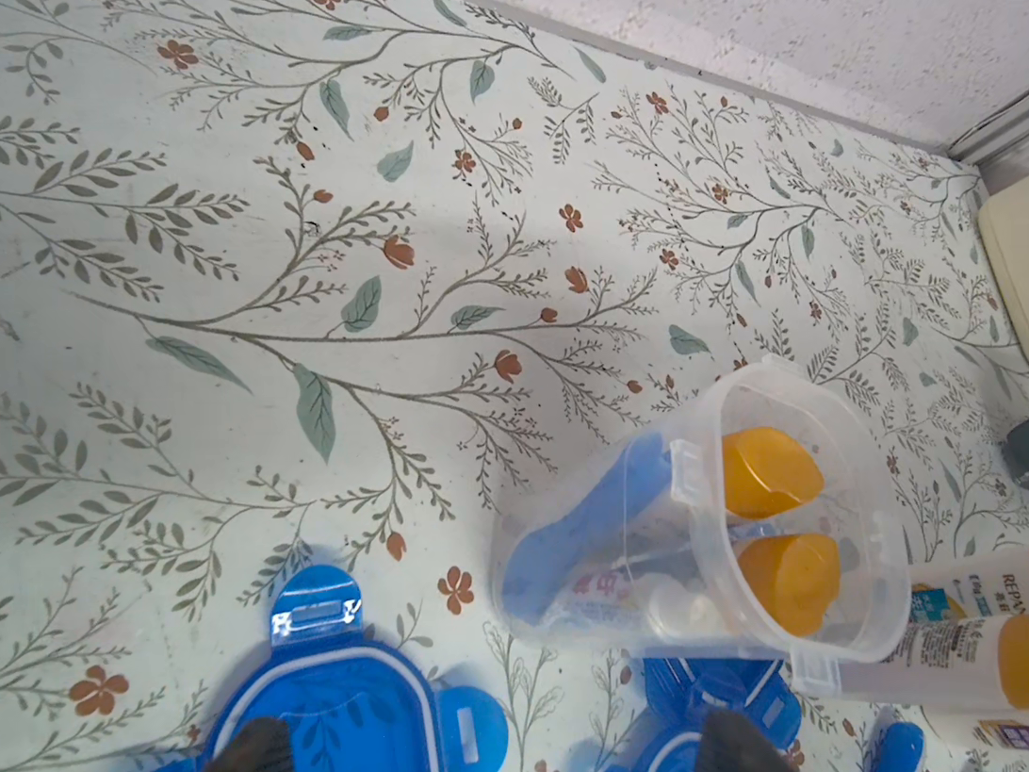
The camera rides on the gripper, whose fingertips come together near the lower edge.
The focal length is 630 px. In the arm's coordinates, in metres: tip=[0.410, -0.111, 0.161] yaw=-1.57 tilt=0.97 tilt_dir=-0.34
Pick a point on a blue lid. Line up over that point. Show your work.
Blue lid: pixel (390, 740)
Spot straight below the gripper: (317, 716)
Offset right in the image ≈ 0.027 m
Offset up in the image ≈ -0.007 m
Image right, in the arm's axes = (cos(yaw), sin(yaw)) = (cos(-1.57), sin(-1.57)) = (0.001, -1.000)
Image up, in the arm's axes = (-sin(yaw), cos(yaw)) = (1.000, 0.001)
Move = offset right × image right + offset up × image up = 0.027 × (0.001, -1.000) + (-0.007) × (1.000, 0.001) = (-0.007, -0.027) m
New position = tip + move = (0.410, -0.111) + (-0.007, -0.027) = (0.403, -0.138) m
Length of the move = √((-0.007)² + (-0.027)²) = 0.028 m
Lined up already (within 0.02 m)? 0.028 ≥ 0.02, so no
